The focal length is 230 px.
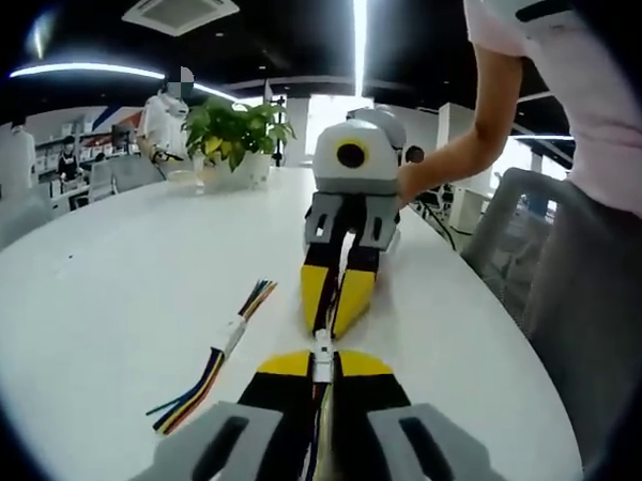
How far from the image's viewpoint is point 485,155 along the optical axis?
0.274m

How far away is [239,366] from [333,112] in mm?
5648

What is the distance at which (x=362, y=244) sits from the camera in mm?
167

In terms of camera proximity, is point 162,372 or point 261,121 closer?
point 162,372

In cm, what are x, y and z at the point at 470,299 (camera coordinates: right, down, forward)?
(15.5, 6.1, 19.2)

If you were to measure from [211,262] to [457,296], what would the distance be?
268 mm

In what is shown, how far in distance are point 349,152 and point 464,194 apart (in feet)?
11.384

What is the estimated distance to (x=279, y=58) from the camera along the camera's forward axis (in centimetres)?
314.8

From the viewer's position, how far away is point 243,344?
0.434ft

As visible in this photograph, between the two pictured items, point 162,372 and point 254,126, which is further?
point 254,126

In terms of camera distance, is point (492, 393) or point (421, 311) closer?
point (492, 393)

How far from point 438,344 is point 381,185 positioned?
0.453 ft

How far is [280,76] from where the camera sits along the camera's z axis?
395.7 cm

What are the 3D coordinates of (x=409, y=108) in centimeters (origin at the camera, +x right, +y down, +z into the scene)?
(209.2, -320.2, 446.8)

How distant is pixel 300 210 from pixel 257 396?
1.375 ft

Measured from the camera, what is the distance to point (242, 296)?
18.2cm

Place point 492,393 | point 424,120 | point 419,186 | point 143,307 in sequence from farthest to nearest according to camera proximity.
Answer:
point 424,120 > point 419,186 > point 143,307 > point 492,393

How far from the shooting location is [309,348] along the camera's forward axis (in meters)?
0.136

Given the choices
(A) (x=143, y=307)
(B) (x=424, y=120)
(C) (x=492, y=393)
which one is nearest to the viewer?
(C) (x=492, y=393)

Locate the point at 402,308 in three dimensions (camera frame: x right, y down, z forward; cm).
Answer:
(7.1, 5.9, 18.1)

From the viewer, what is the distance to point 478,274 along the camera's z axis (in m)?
0.261

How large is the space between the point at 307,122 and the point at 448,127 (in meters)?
3.234

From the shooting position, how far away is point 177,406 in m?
0.076
